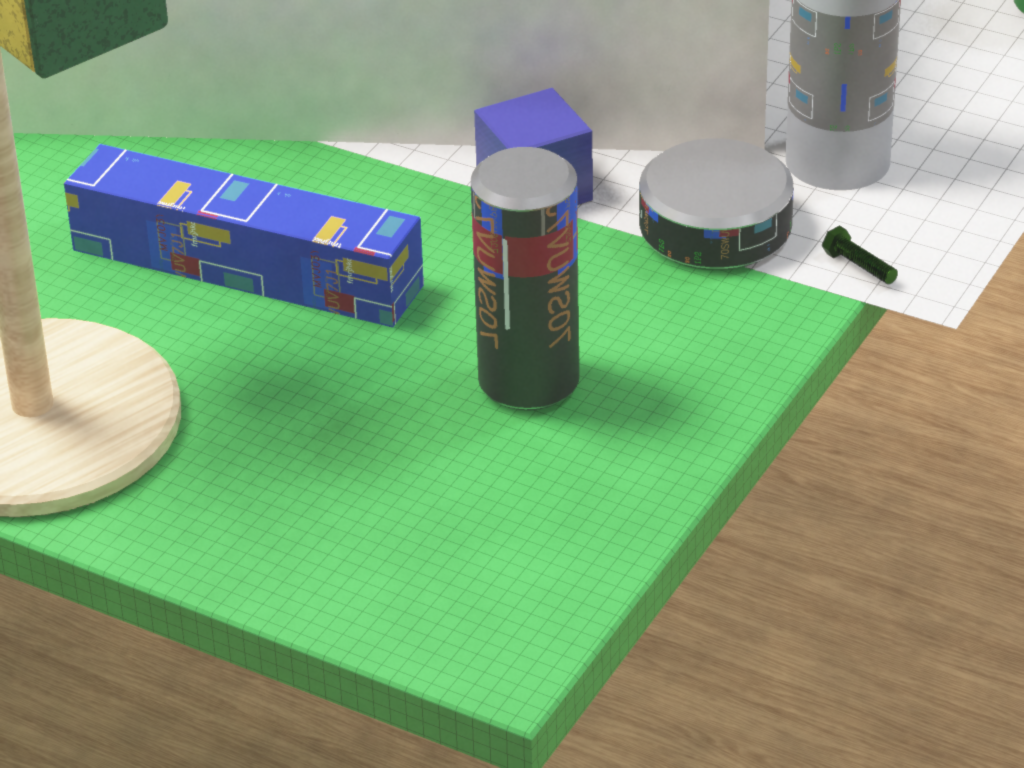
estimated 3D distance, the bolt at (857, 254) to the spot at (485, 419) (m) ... 0.24
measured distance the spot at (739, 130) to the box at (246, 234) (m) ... 0.30
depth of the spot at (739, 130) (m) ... 1.75
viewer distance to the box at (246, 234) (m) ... 1.64
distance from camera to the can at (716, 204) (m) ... 1.66
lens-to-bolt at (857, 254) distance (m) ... 1.66
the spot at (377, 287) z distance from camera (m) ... 1.63
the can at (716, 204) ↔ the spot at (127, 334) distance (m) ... 0.33
